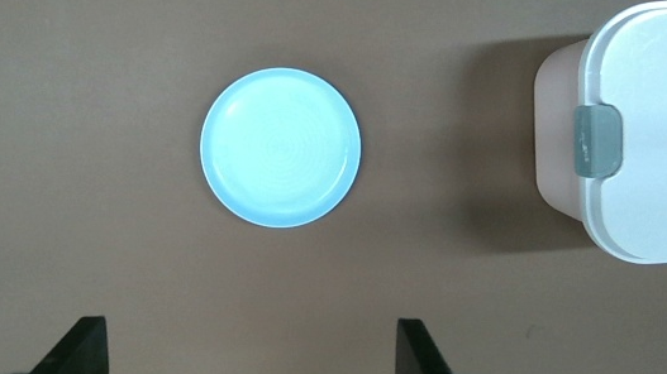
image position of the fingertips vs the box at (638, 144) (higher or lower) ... lower
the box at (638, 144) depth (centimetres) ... 43.6
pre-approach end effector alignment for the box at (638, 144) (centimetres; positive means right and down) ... (+33.0, -5.3)
